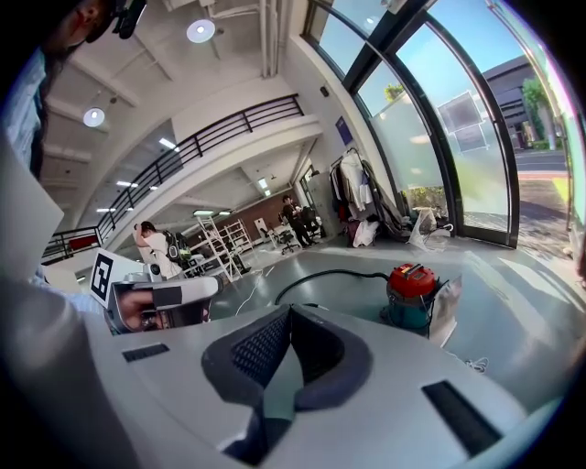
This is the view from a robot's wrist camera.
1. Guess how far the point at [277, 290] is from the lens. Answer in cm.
Approximately 193.9cm.
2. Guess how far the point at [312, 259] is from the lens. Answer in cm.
Approximately 254.4cm.
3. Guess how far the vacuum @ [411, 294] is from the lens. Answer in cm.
Approximately 55.6cm.
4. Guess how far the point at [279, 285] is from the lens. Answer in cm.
Approximately 207.5cm.
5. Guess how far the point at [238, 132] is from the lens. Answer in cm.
Approximately 258.1cm.
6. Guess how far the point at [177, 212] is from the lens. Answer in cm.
Approximately 362.9cm.
